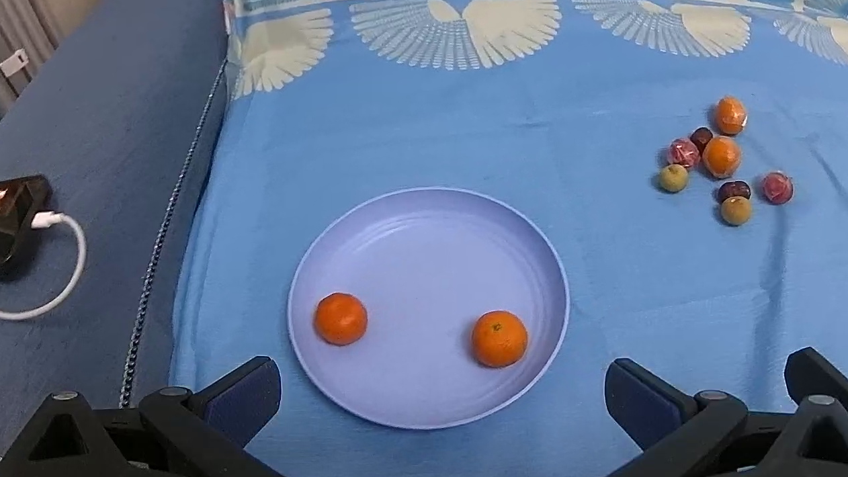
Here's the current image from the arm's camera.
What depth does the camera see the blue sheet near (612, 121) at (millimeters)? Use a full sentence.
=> The camera sees the blue sheet near (612, 121) at a depth of 487 millimeters.
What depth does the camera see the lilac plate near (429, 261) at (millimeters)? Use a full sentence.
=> The camera sees the lilac plate near (429, 261) at a depth of 389 millimeters.
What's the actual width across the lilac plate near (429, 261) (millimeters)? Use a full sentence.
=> To fit around the lilac plate near (429, 261), the fingers should spread 199 millimeters.
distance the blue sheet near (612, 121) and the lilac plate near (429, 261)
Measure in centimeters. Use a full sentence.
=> Going straight from the blue sheet near (612, 121) to the lilac plate near (429, 261) covers 25.1 centimeters.
